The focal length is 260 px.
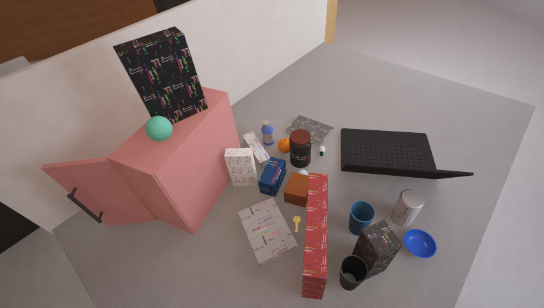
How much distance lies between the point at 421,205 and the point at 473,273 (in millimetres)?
892

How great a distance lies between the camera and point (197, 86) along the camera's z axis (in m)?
0.727

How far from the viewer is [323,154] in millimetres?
1042

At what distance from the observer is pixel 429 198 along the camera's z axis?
0.897 m

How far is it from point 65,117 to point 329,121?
0.970 m

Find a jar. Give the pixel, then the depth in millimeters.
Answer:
[300,148], 936 millimeters

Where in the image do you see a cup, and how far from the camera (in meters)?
(362, 214), 0.825 meters

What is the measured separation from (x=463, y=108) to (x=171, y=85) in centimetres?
122.1

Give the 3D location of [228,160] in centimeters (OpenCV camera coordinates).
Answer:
(-14.7, 2.0, 88.1)

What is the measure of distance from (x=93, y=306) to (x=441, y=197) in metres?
1.653

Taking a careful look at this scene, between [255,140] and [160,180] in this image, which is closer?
[160,180]

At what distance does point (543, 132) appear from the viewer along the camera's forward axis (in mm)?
1849

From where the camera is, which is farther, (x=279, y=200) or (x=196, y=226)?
(x=279, y=200)

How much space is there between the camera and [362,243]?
2.208 feet

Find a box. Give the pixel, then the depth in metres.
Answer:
(241, 166), 0.903 metres

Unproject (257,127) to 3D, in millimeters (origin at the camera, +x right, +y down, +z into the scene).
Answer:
(-66, -121, 1202)

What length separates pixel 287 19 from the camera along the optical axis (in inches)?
52.85

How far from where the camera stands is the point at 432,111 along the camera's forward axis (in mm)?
1183

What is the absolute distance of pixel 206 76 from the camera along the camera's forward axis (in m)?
1.125

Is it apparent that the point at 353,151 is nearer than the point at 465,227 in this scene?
No
